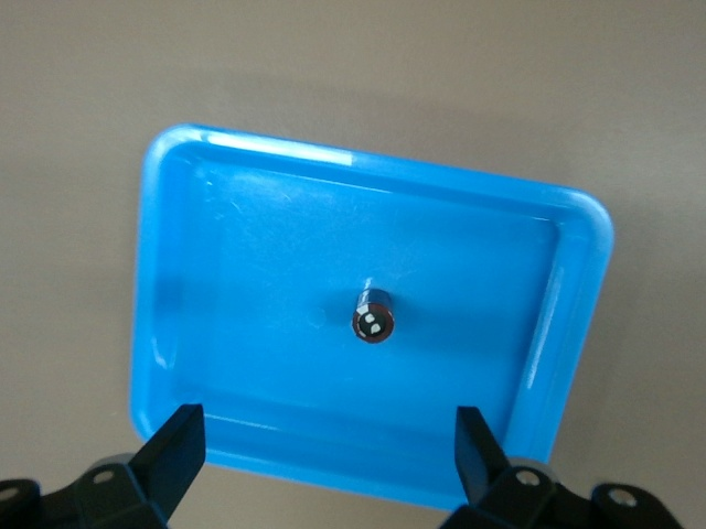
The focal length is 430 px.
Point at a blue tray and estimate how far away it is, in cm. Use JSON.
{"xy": [266, 231], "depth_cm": 33.5}
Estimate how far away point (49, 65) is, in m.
0.321
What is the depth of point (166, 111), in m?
0.322
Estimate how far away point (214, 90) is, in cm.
31.7
